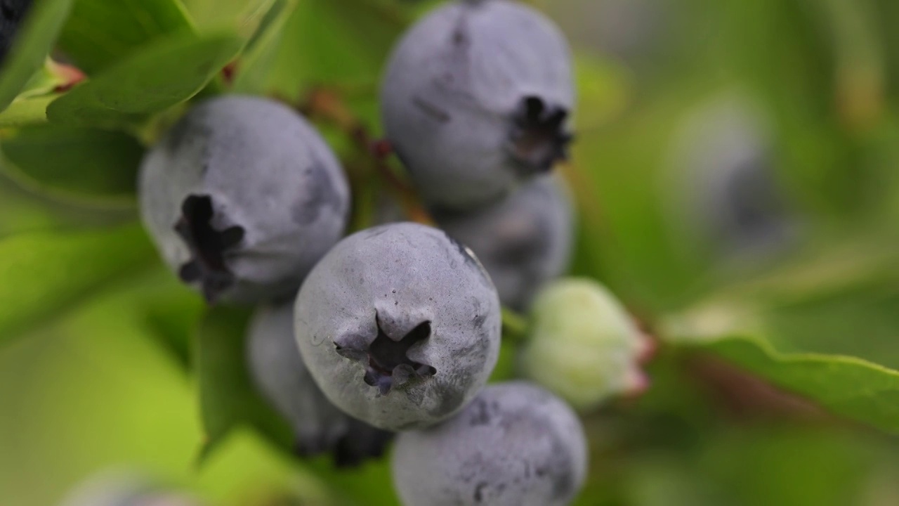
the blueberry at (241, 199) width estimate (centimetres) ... 1.4
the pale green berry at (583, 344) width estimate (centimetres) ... 1.0
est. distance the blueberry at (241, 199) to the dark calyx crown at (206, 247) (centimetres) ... 0.5
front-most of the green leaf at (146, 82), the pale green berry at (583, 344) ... green leaf
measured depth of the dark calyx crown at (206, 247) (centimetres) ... 9.4
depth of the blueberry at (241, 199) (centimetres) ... 9.2
